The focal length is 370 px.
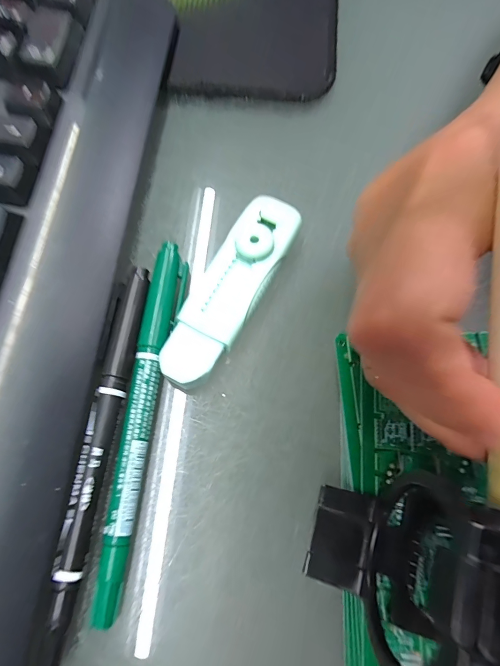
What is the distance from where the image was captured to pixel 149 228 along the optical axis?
17.2 centimetres

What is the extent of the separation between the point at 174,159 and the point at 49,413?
13.3cm

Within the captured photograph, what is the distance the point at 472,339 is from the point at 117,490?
11.5cm

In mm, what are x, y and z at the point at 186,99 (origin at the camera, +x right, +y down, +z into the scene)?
(-34, -121, 200)

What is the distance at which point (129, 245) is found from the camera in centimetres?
16.3

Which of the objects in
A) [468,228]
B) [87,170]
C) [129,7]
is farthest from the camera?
[129,7]

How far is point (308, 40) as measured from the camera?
0.219m

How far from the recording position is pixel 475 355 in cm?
9.2

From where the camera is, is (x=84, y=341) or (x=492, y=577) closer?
(x=492, y=577)

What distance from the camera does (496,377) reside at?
9.0cm

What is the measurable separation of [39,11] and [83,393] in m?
0.170

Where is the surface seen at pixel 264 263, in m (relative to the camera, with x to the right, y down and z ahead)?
(0.005, -0.027, 0.150)

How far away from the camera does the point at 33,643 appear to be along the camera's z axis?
105 millimetres

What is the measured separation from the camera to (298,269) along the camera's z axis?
0.170 m

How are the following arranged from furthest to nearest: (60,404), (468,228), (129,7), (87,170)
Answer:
(129,7), (87,170), (60,404), (468,228)

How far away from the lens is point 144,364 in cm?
13.7

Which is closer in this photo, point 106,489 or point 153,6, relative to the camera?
point 106,489

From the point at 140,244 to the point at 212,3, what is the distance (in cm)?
16.5

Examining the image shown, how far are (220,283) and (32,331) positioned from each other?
0.071 m

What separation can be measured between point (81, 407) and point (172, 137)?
0.465 feet

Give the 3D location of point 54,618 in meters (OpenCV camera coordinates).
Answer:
(-0.063, 0.093, 0.111)

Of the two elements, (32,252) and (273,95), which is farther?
(273,95)

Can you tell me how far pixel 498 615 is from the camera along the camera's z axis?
83mm
